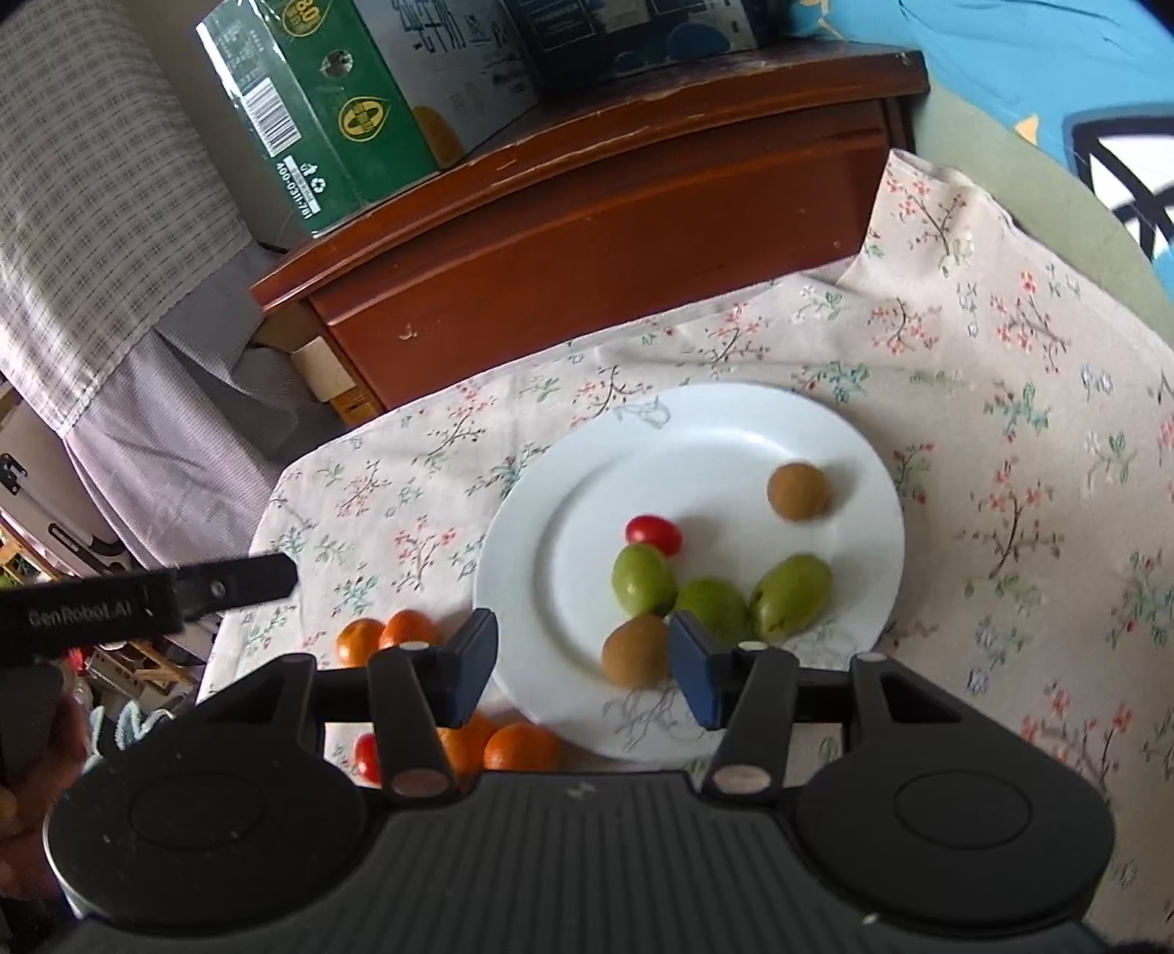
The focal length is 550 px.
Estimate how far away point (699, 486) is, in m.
0.271
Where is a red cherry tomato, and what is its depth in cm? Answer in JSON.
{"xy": [654, 533], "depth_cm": 24.3}
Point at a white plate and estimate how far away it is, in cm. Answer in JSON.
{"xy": [866, 470], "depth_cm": 22.5}
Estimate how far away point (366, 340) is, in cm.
38.8
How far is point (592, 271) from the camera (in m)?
0.349
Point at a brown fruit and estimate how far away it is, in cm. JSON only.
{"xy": [635, 651], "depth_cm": 20.1}
